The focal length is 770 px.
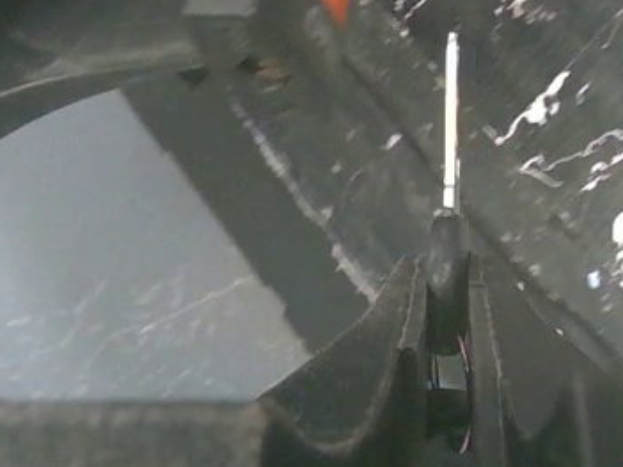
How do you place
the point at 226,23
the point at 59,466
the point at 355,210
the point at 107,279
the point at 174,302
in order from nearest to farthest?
the point at 59,466 < the point at 226,23 < the point at 355,210 < the point at 174,302 < the point at 107,279

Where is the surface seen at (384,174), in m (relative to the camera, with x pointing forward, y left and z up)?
(0.388, -0.038, 0.030)

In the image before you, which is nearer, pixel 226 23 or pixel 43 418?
pixel 43 418

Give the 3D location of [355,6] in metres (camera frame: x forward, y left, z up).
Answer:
(0.388, -0.023, 0.116)

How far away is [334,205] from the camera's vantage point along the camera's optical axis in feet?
1.336

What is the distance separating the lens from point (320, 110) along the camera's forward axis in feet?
0.570

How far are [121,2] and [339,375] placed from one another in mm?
138

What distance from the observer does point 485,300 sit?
0.112 meters

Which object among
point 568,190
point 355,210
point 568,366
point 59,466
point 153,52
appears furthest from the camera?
point 355,210

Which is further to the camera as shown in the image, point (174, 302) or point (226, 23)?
point (174, 302)

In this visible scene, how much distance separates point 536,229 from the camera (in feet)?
1.126

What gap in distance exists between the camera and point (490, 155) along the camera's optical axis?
0.350 m

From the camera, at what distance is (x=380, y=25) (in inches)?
14.99

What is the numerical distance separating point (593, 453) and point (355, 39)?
1.236 feet

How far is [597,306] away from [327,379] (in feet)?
0.902

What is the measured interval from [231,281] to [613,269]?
22.0 cm

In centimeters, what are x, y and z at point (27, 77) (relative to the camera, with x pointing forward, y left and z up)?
(19.6, 6.6, 3.8)

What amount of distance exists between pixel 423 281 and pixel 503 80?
239 millimetres

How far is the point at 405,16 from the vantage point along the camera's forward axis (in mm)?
369

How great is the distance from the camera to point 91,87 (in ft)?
0.657

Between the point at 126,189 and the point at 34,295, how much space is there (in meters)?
0.121

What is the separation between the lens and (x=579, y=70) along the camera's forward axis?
31.6 cm

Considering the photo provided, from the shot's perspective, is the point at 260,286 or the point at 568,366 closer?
the point at 568,366
